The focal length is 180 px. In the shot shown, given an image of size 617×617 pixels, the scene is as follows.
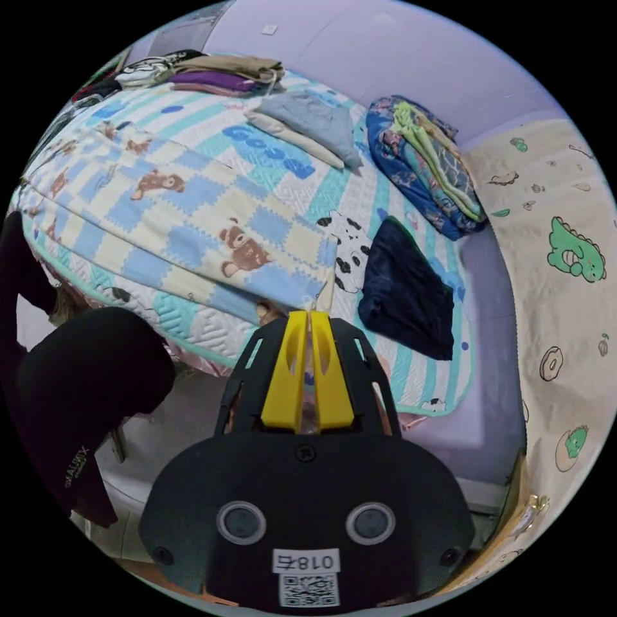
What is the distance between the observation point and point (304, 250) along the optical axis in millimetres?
281

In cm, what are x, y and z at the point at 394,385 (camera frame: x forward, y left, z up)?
(33.2, -17.0, -14.4)

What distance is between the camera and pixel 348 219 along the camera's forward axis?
0.361 m

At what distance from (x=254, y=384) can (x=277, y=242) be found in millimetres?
235

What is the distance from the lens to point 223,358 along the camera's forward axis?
22.9cm

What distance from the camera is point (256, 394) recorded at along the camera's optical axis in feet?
0.220

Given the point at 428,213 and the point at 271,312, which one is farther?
the point at 428,213

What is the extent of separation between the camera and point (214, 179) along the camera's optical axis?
220 mm

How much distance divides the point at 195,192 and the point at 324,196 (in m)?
0.256

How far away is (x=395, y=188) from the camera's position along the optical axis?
1.676ft

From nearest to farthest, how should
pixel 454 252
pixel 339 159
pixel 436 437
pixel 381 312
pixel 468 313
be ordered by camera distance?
pixel 381 312 < pixel 339 159 < pixel 436 437 < pixel 468 313 < pixel 454 252

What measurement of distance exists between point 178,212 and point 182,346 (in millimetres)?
187

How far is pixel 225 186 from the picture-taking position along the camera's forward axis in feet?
0.753

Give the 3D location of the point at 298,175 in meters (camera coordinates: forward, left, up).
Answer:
(0.315, 0.027, 0.292)

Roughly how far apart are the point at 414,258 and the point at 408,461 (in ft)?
1.591

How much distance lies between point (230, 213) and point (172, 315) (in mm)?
165

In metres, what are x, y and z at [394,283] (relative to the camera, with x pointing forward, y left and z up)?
(0.342, -0.170, 0.063)

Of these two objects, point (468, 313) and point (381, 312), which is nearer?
point (381, 312)

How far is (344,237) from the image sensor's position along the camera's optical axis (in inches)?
13.71

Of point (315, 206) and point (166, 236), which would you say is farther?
point (315, 206)

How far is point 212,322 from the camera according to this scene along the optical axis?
0.210 metres

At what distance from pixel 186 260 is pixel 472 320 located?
2.668 feet

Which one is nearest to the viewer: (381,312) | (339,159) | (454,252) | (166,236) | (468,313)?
(166,236)
